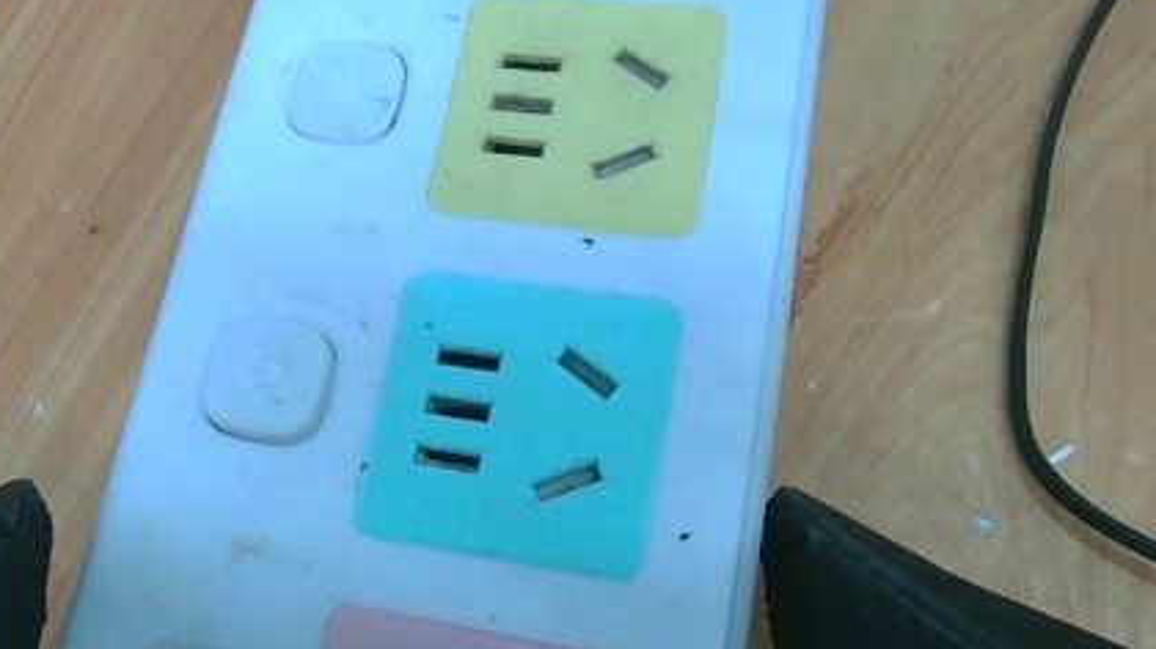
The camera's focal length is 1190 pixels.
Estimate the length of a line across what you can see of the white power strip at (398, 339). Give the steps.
Actual span ≈ 7.4 cm
Opposite edges: (163, 305), (773, 394)
Span in the image = √((773 − 163)² + (394 − 305)²) = 616 px
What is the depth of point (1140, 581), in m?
0.148
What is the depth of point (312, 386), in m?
0.141
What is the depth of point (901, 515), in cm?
15.6
